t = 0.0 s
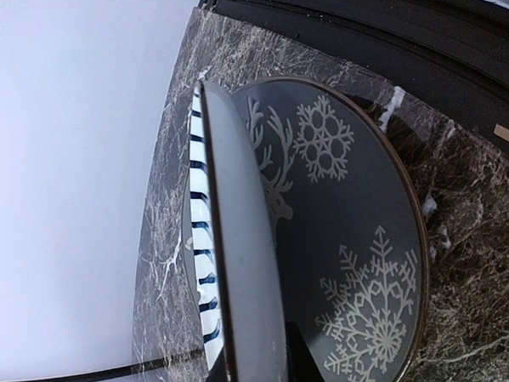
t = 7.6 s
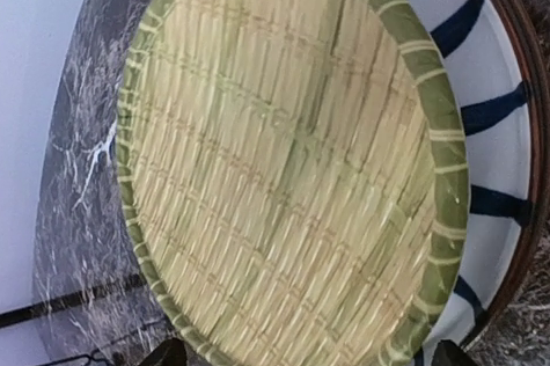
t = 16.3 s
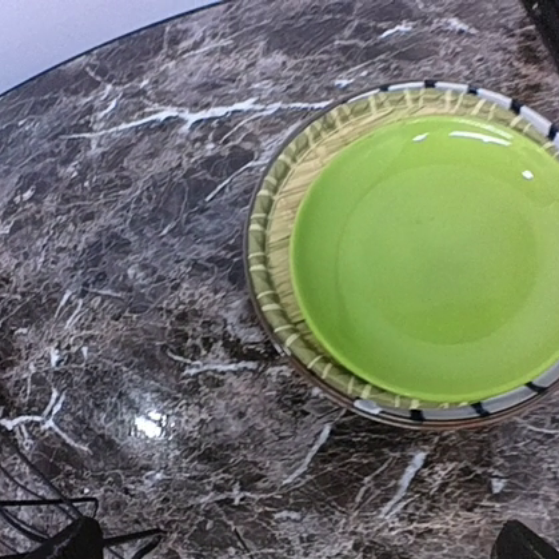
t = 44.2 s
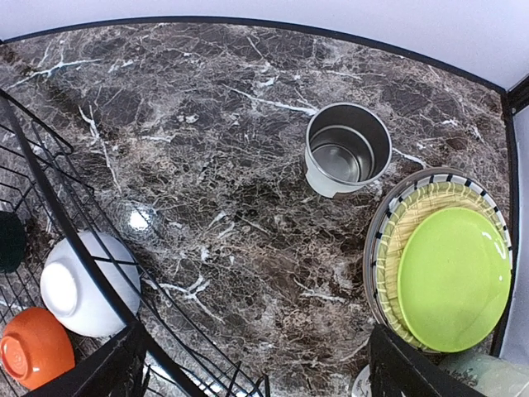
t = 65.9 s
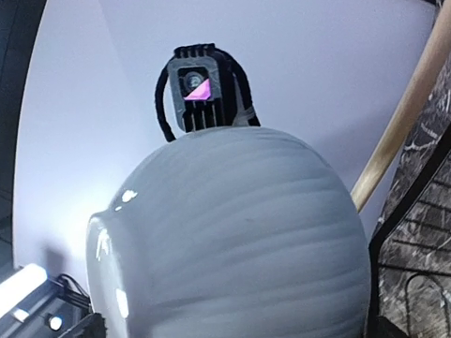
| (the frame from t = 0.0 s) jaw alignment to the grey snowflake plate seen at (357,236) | Right by 41 millimetres, then up by 14 millimetres. |
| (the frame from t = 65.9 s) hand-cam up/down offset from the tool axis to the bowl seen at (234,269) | Up by 26 millimetres. |
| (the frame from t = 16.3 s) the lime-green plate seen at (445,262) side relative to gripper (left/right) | Right. |
